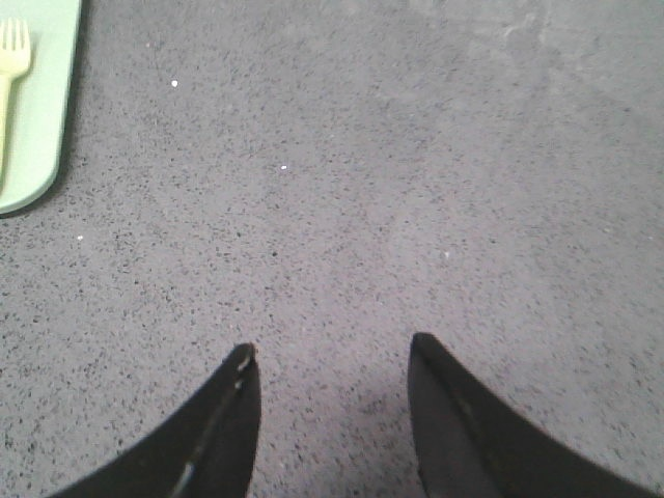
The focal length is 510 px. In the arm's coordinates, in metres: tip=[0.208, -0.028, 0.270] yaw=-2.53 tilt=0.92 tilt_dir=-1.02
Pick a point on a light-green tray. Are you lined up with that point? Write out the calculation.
Light-green tray: at (39, 93)
Going straight down, the gripper lands at: (318, 475)
Error right in the image ≈ -0.197 m
Error up in the image ≈ 0.247 m
Image right, in the arm's axes = (cos(yaw), sin(yaw)) = (cos(-2.53), sin(-2.53)) = (-0.819, -0.574)
Image up, in the arm's axes = (-sin(yaw), cos(yaw)) = (0.574, -0.819)
Move = error right * image right + error up * image up = -0.197 * (-0.819, -0.574) + 0.247 * (0.574, -0.819) = (0.303, -0.089) m
Goal = tip + move = (0.208, -0.028) + (0.303, -0.089) = (0.511, -0.117) m
Length of the move = sqrt(0.303^2 + (-0.089)^2) = 0.316 m
Lined up (within 0.02 m)? 0.316 >= 0.02, so no
